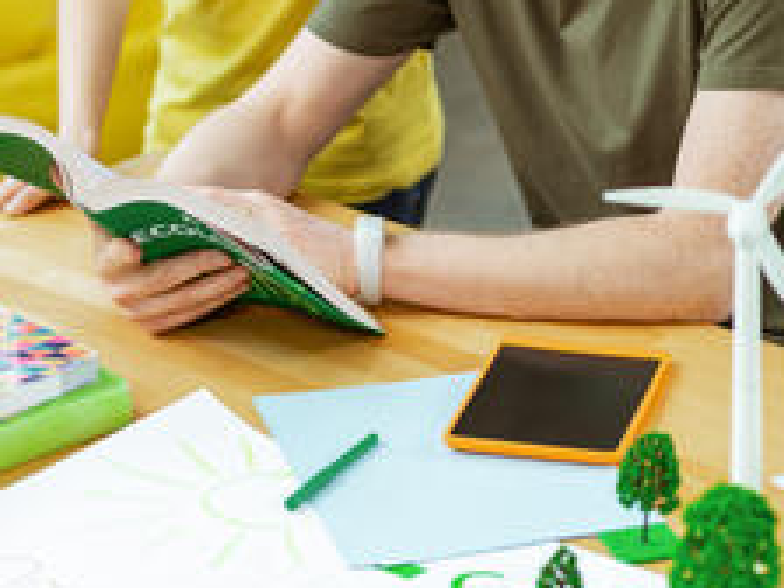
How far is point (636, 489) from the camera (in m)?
1.397
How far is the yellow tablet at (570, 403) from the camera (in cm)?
159.1
